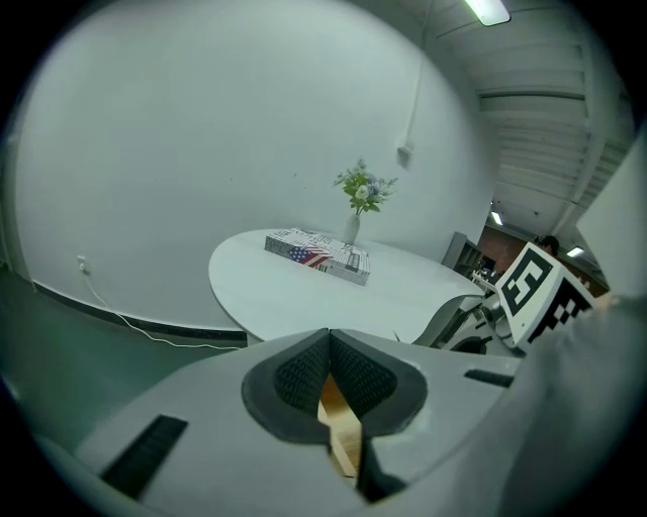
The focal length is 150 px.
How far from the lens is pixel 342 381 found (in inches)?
3.41

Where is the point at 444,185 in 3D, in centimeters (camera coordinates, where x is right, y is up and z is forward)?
(90.2, 54.3, 92.3)

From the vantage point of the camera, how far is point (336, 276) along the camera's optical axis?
1.080 feet

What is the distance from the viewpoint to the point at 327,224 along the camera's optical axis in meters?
0.712

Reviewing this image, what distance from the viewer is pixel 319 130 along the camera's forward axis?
52.5cm

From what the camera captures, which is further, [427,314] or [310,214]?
[310,214]

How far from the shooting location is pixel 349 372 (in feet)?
0.265

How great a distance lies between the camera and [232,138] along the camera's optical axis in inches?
16.78

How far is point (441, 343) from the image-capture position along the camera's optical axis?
1.562 m

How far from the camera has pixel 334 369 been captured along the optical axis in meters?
0.097

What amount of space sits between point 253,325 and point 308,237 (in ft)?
0.991

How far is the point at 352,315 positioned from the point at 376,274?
0.213 m

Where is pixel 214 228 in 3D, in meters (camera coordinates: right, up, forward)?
(-0.446, 0.113, 0.533)

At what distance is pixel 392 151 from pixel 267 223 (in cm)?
73.4

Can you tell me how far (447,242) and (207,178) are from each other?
179.6cm

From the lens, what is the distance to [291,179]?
57.2 cm

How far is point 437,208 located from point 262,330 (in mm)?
1324

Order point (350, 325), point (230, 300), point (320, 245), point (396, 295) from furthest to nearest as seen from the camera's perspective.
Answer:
point (320, 245) → point (396, 295) → point (350, 325) → point (230, 300)

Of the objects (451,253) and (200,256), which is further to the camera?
(451,253)

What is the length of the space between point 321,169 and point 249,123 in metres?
0.343

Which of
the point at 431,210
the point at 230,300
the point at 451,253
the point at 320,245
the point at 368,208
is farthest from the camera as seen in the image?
the point at 451,253

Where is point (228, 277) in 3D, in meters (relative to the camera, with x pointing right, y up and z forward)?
(-0.155, -0.033, 0.220)

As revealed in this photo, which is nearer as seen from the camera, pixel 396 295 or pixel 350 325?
pixel 350 325
